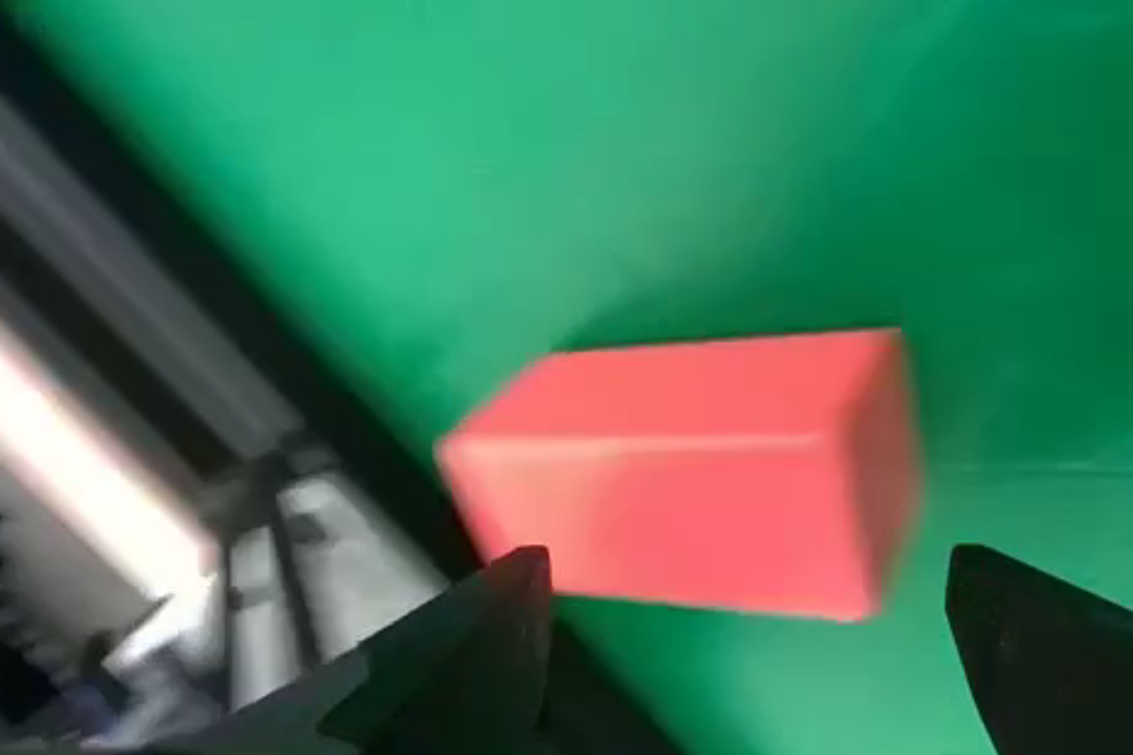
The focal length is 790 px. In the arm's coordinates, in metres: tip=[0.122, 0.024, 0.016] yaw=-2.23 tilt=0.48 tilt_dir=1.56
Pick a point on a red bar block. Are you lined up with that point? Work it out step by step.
Red bar block: pixel (680, 477)
Where the gripper would land: (746, 586)
Gap right in the picture ~ -0.009 m
Gap up in the picture ~ 0.015 m
Picture right, in the arm's axes = (cos(yaw), sin(yaw)) = (cos(-2.23), sin(-2.23)) = (-0.612, -0.790)
Picture up, in the arm's axes = (-sin(yaw), cos(yaw)) = (0.790, -0.612)
Move = gap right * picture right + gap up * picture up = -0.009 * (-0.612, -0.790) + 0.015 * (0.790, -0.612) = (0.017, -0.002) m
Target = tip + move = (0.122, 0.024) + (0.017, -0.002) = (0.139, 0.022) m
Length of the move = sqrt(0.017**2 + (-0.002)**2) = 0.017 m
Lined up (within 0.02 m)? 0.017 < 0.02, so yes
